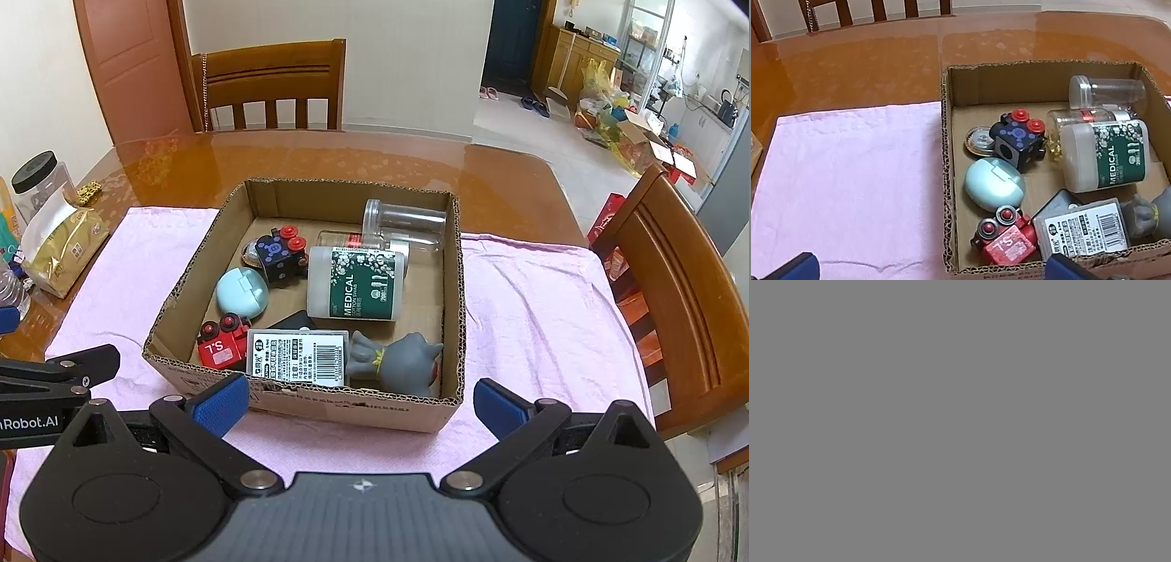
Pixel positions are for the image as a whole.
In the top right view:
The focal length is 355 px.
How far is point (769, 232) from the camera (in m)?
0.358
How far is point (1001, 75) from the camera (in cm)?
39.8
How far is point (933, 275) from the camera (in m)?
0.315
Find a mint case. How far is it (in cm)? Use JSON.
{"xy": [992, 183], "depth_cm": 32.3}
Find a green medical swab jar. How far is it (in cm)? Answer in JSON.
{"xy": [1103, 158], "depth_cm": 30.0}
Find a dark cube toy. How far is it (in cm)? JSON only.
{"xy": [1018, 139], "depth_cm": 33.5}
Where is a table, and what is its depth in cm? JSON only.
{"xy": [865, 63], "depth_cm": 53.5}
